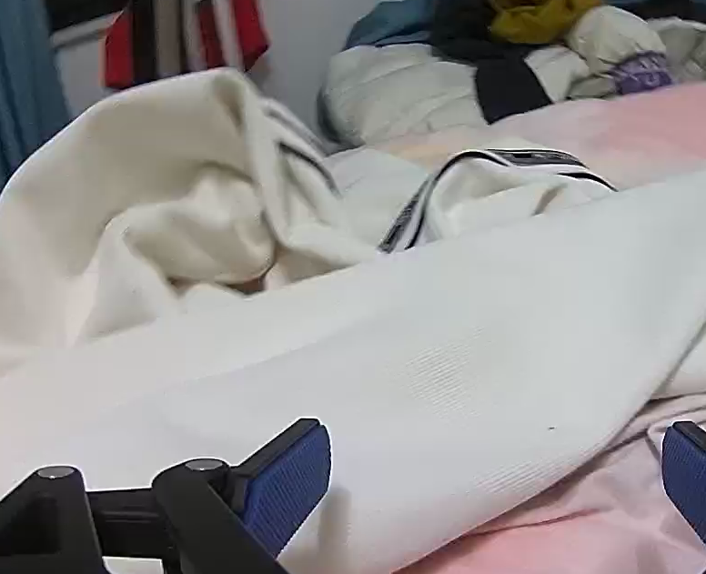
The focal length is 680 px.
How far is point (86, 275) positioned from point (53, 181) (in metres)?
0.056

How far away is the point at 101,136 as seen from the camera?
364 mm

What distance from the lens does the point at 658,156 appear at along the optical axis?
20.09 inches

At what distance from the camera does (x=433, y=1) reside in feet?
4.746

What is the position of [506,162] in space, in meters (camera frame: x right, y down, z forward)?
(0.095, -0.078, 0.417)

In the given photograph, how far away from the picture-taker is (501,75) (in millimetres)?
1200

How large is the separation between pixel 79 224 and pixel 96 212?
0.040 ft

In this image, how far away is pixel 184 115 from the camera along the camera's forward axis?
14.75 inches

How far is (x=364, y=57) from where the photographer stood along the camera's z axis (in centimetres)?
139.0

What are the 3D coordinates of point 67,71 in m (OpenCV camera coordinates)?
(-0.782, -0.550, 1.658)

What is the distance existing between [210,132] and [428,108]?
851 mm

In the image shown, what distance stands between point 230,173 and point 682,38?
112.3 cm

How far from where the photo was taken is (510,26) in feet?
4.113

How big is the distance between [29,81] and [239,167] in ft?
4.884

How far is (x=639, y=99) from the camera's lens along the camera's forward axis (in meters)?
0.610

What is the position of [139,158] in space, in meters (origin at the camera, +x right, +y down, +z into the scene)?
(-0.124, -0.071, 0.376)

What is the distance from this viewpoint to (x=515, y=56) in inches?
48.34
